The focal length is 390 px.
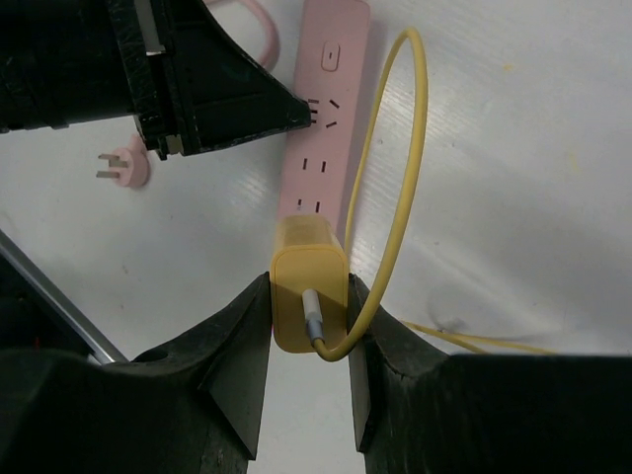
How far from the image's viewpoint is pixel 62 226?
1.378 ft

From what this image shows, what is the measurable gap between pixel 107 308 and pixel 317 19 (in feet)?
1.147

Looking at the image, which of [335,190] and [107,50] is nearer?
[107,50]

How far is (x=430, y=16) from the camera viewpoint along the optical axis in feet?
0.835

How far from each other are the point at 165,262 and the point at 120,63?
0.227m

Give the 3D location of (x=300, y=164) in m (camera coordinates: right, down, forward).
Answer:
(-0.016, -0.048, 0.266)

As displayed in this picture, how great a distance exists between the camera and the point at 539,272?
246mm

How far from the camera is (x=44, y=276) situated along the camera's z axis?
0.441 m

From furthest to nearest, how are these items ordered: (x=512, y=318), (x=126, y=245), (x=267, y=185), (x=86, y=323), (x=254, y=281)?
1. (x=86, y=323)
2. (x=126, y=245)
3. (x=267, y=185)
4. (x=512, y=318)
5. (x=254, y=281)

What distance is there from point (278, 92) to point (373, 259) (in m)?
0.134

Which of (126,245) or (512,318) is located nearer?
(512,318)

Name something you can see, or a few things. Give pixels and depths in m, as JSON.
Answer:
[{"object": "power strip", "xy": [325, 148], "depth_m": 0.260}]

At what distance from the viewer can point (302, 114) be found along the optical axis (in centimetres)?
24.3

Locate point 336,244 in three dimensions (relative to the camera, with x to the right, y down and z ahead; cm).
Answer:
(0.4, 0.3, 13.9)

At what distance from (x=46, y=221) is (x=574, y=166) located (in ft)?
1.648

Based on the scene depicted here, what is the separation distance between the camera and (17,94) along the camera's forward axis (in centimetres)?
16.3

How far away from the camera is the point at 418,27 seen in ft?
0.846

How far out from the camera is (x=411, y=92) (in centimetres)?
26.5
